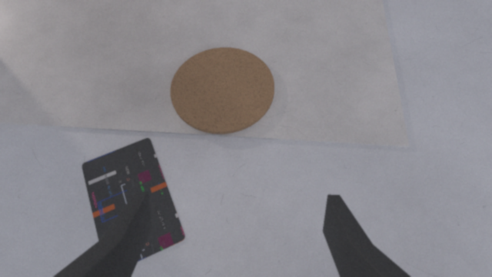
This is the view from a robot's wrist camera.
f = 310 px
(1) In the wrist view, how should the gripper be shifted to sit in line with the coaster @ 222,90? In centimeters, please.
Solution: left: 1.4 / up: 1.8
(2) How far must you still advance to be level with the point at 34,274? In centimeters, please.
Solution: 5.0
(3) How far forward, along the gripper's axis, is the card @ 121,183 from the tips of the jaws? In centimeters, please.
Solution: 9.4
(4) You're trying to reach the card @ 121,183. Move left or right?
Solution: left
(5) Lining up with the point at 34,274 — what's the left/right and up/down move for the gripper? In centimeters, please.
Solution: left: 13.3 / down: 8.0
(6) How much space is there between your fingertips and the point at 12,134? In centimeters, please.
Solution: 22.4
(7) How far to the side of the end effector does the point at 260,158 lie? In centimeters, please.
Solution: right: 1.5
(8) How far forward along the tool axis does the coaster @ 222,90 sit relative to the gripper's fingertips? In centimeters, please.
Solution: 14.8
